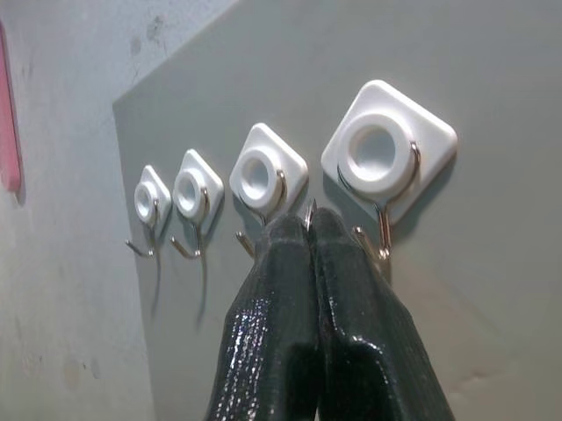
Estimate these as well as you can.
| more distant: the spot at pixel column 111, row 80 or the spot at pixel column 404, row 234 | The spot at pixel column 111, row 80. |
| the spot at pixel column 111, row 80 to the spot at pixel column 198, row 220 straight line | 0.17 m. |
| closest between the spot at pixel column 332, row 24 and the spot at pixel column 209, row 171 | The spot at pixel column 332, row 24. |
| nearer the camera, the spot at pixel column 198, row 220 or the spot at pixel column 120, row 61 | The spot at pixel column 198, row 220. |
| depth at the spot at pixel column 346, row 163 | 0.14 m. |
